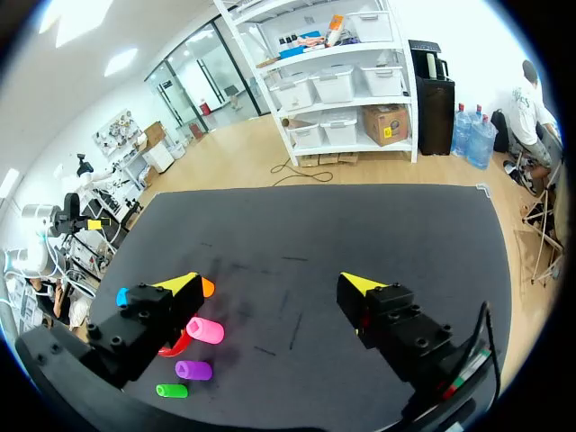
Prompt: Which is farther from the spot the photo was taken from, the spot at pixel (175, 94) or the spot at pixel (393, 190)?
[A] the spot at pixel (393, 190)
[B] the spot at pixel (175, 94)
Response: B

Prompt: Which is farther from the spot the photo was taken from, the spot at pixel (302, 323) or the spot at pixel (211, 110)?
[A] the spot at pixel (211, 110)
[B] the spot at pixel (302, 323)
Response: A

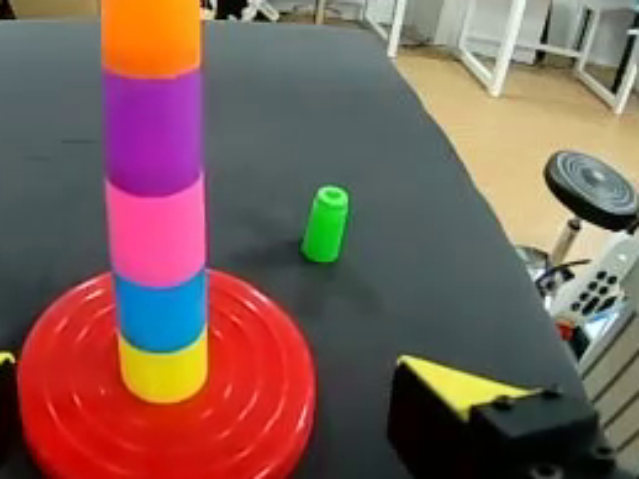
Prompt: Which is farther from the spot the photo was taken from, the spot at pixel (447, 203) or the spot at pixel (551, 97)?
[A] the spot at pixel (551, 97)
[B] the spot at pixel (447, 203)
Response: A

Prompt: Which is farther from the spot the photo was taken from, the spot at pixel (346, 60) or the spot at pixel (368, 408)?
[A] the spot at pixel (368, 408)
[B] the spot at pixel (346, 60)
Response: B

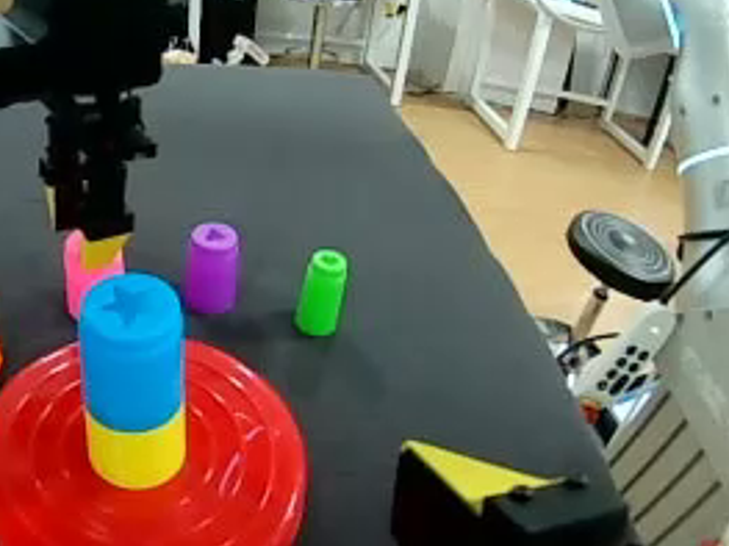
Prompt: Which is farther from the spot the photo was taken from, the spot at pixel (591, 322) or the spot at pixel (503, 430)?
[A] the spot at pixel (591, 322)
[B] the spot at pixel (503, 430)
Response: A

Prompt: Which is farther from the spot the photo was taken from, the spot at pixel (503, 103) or the spot at pixel (356, 439)?
[A] the spot at pixel (356, 439)
[B] the spot at pixel (503, 103)
Response: B

